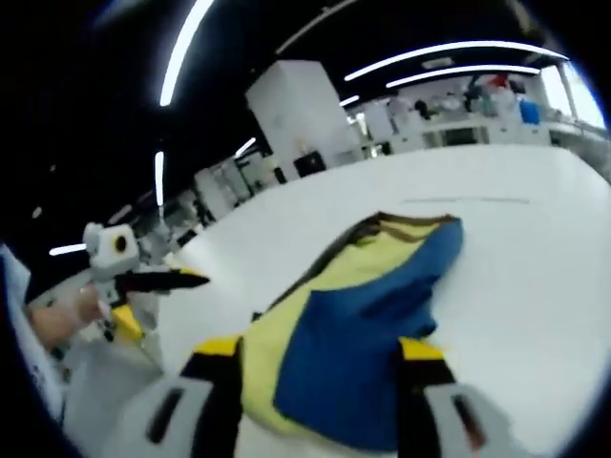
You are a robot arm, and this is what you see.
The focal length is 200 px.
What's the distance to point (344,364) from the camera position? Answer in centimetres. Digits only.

13.0

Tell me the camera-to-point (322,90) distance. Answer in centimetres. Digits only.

245.5

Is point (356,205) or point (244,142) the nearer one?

point (356,205)

